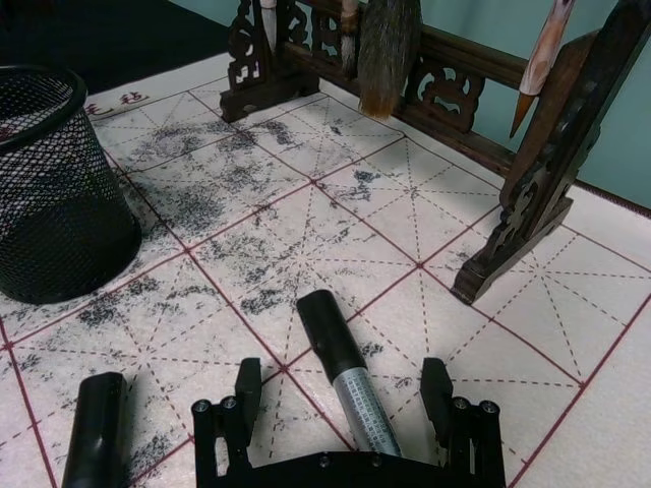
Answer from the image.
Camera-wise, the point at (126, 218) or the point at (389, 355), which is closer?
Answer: the point at (389, 355)
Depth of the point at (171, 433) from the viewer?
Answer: 17.3 cm
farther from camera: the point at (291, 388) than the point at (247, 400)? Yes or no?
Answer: yes
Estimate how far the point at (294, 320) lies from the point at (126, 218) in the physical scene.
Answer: 12.0 cm
